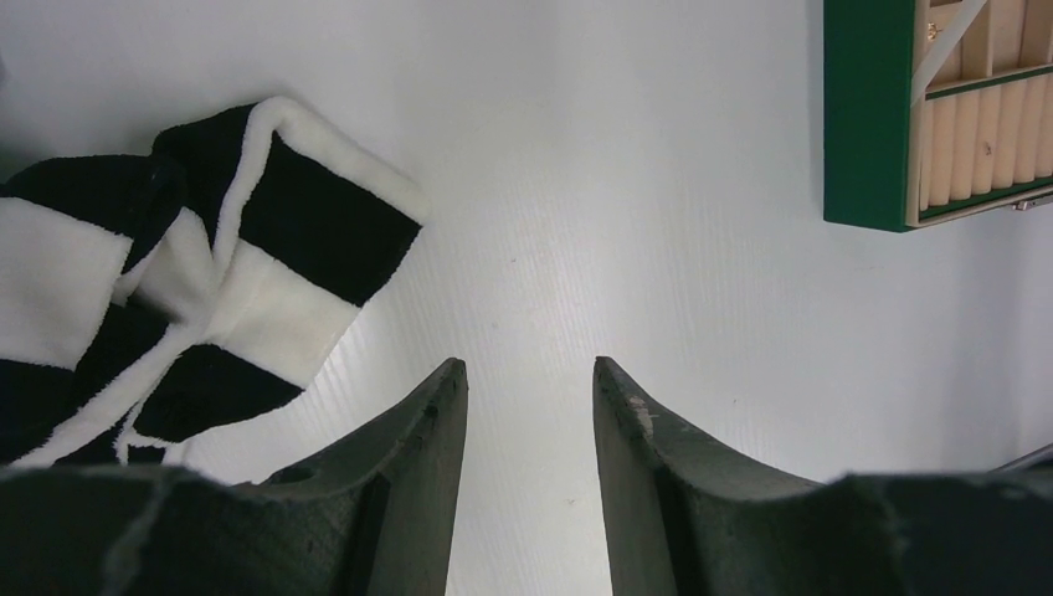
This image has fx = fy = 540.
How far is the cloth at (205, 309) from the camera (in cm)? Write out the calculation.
Actual size ≈ 13.8 cm
Endpoints: (157, 137), (237, 421)
Size in pixels = √((237 - 157)² + (421 - 137)²) = 295 px
Depth = focal length × actual size / size in pixels = 540 × 13.8 / 295 = 25.3 cm
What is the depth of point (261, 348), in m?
0.265
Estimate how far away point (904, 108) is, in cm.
29.3
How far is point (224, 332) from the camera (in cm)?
25.8
